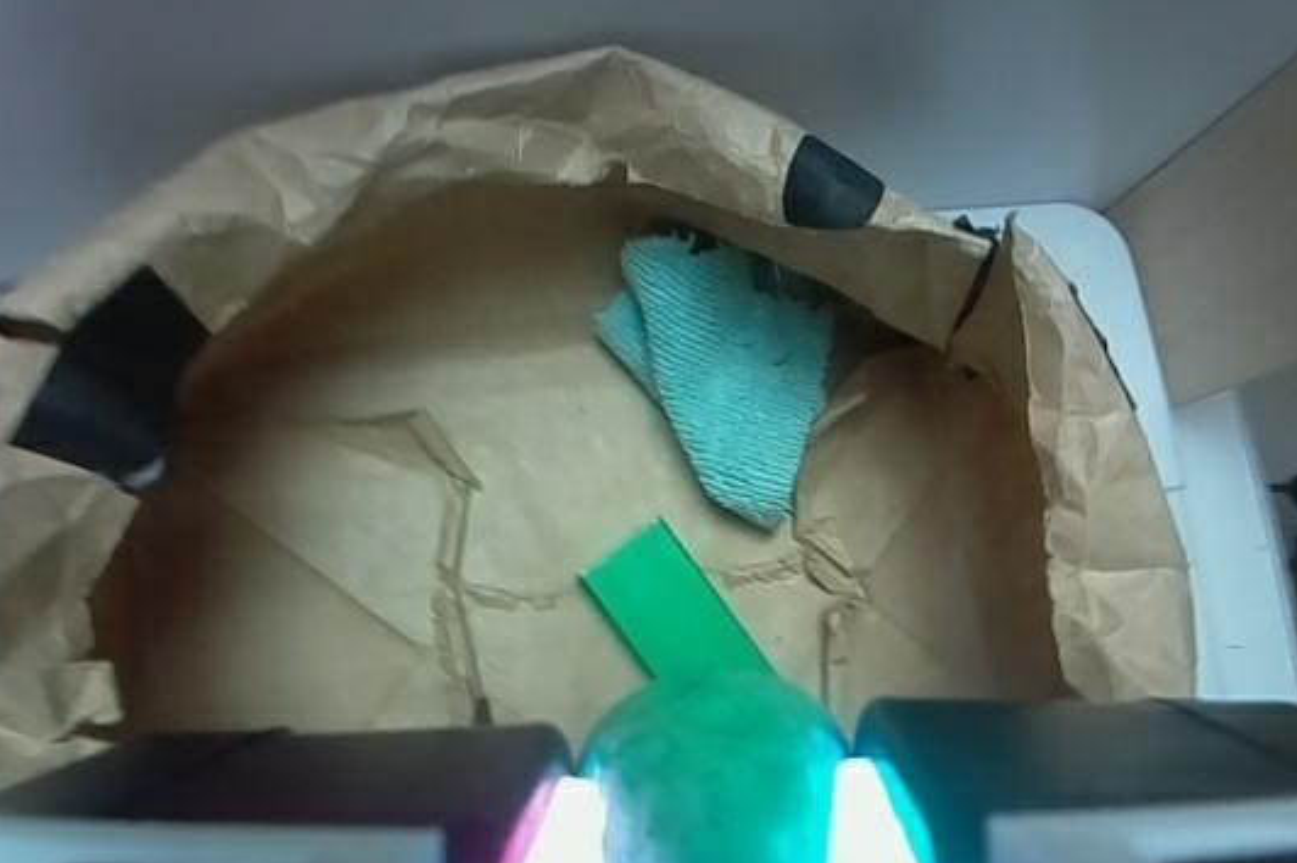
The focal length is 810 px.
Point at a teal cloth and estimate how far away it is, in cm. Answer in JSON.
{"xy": [722, 332], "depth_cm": 22.4}
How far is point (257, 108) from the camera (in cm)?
17.2
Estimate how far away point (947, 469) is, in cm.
25.4
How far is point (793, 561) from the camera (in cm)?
24.8
